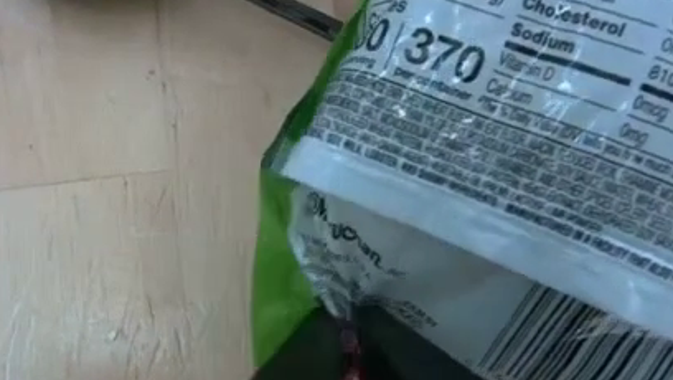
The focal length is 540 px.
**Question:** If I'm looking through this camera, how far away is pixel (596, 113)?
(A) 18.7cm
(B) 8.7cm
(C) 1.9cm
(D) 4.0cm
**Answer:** (B)

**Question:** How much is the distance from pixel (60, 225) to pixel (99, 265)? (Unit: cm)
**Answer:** 1.3cm.

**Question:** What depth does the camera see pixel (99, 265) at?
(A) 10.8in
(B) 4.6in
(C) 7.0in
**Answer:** (B)

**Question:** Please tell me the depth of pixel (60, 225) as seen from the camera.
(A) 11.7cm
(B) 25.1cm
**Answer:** (A)

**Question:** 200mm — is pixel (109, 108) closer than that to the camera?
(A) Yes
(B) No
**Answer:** (A)

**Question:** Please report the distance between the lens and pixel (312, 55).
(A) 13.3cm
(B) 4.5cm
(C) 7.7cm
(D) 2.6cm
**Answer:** (A)

